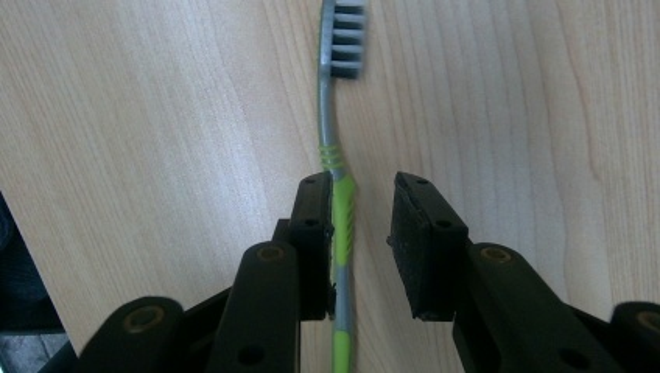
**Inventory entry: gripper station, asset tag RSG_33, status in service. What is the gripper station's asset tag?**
The gripper station's asset tag is RSG_33.

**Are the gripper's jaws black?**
Yes, they are black.

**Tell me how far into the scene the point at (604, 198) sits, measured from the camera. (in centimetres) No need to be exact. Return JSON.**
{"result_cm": 15}

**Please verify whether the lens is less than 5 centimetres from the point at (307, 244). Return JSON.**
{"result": false}

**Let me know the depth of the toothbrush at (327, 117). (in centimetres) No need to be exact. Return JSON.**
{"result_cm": 14}

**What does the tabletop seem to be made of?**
It seems to be made of light-coloured wood or a wood-look laminate.

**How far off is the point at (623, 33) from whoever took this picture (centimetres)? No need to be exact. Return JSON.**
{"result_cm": 13}

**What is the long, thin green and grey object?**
A toothbrush

